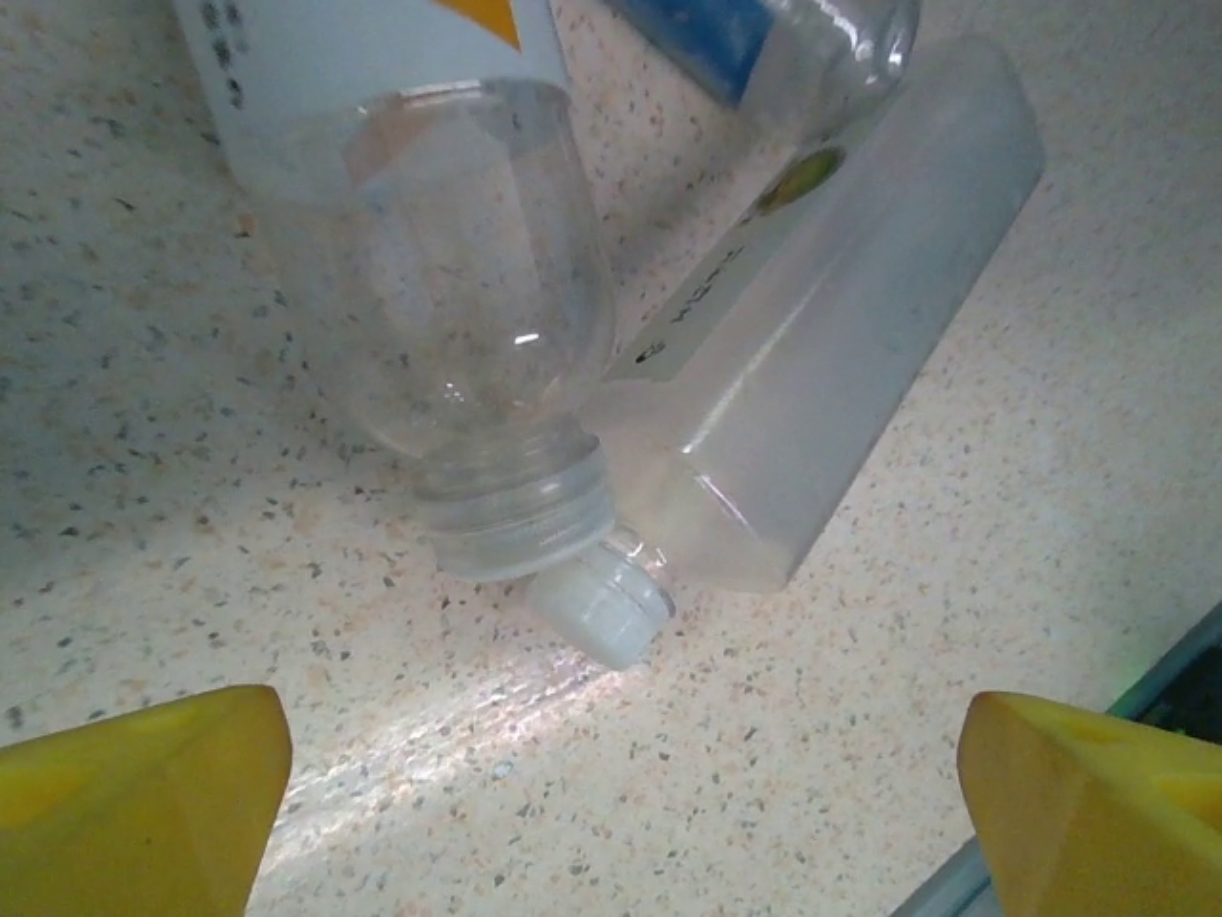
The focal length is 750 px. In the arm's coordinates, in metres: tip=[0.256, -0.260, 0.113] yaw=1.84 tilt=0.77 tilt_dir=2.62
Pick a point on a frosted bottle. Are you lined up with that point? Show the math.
Frosted bottle: pixel (841, 325)
Spot straight below the gripper: (387, 616)
Gap right in the picture ≈ 0.089 m
Gap up in the picture ≈ 0.069 m
Picture right, in the arm's axes = (cos(yaw), sin(yaw)) = (cos(1.84), sin(1.84)) = (-0.266, 0.964)
Picture up, in the arm's axes = (-sin(yaw), cos(yaw)) = (-0.964, -0.266)
Move = gap right × picture right + gap up × picture up = 0.089 × (-0.266, 0.964) + 0.069 × (-0.964, -0.266) = (-0.090, 0.067) m
Target = tip + move = (0.256, -0.260) + (-0.090, 0.067) = (0.166, -0.193) m
Length of the move = √((-0.090)² + 0.067²) = 0.112 m
Lined up (within 0.02 m)? 0.112 ≥ 0.02, so no
